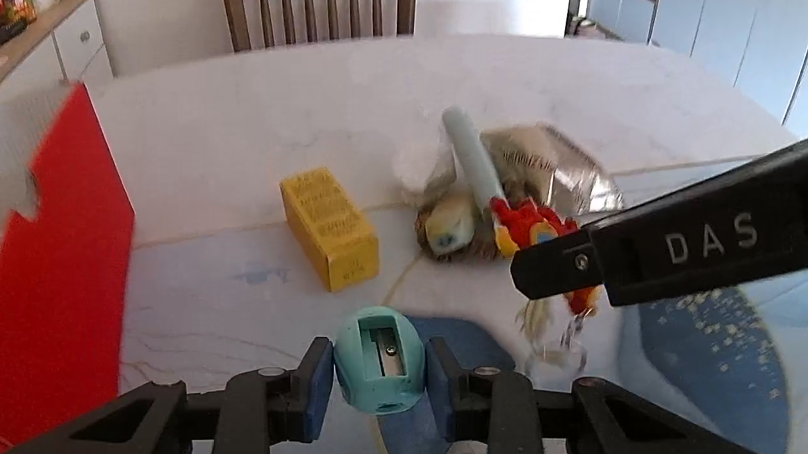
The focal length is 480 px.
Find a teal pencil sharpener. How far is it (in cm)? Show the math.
Location: (377, 349)
Edge pixels: (376, 306), (381, 414)
Size in the image = √((381 - 376)² + (414 - 306)²) = 108 px
True size ≈ 3.4 cm
Distance from the camera = focal length × true size / size in the image = 480 × 3.4 / 108 = 15.1 cm
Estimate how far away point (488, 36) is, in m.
0.54
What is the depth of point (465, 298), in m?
0.25
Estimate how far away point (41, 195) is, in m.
0.17
